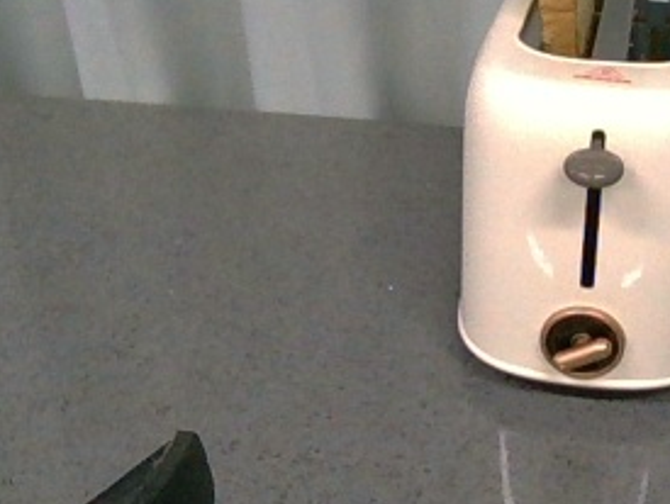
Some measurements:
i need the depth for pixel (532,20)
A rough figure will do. about 18 inches
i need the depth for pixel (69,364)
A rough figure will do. about 21 inches
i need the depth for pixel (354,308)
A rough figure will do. about 22 inches
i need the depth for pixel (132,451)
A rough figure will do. about 18 inches
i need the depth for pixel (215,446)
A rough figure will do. about 18 inches
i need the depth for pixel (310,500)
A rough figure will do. about 17 inches
